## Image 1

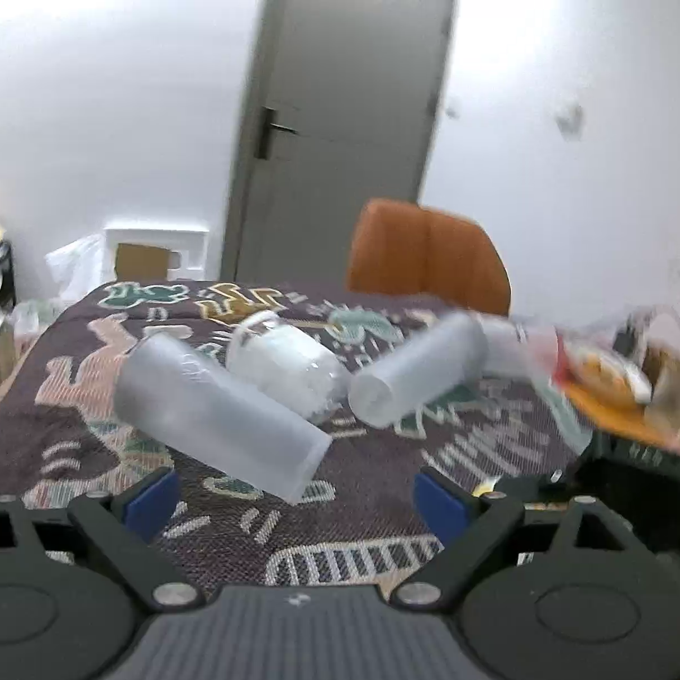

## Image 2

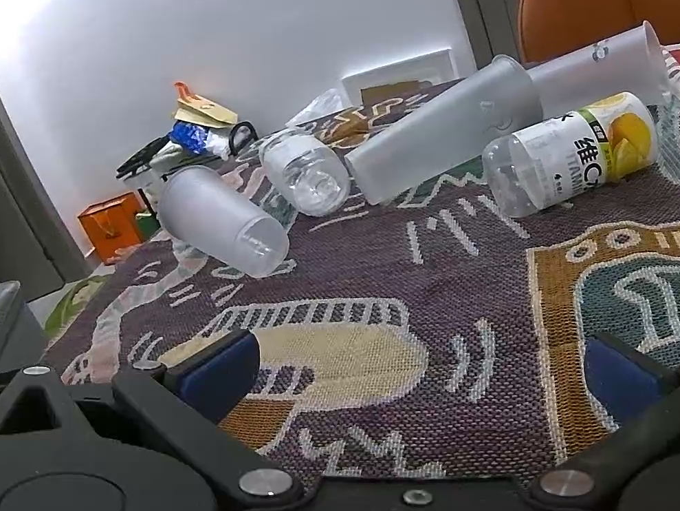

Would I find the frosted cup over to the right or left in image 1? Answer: Left
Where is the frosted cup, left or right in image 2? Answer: Right
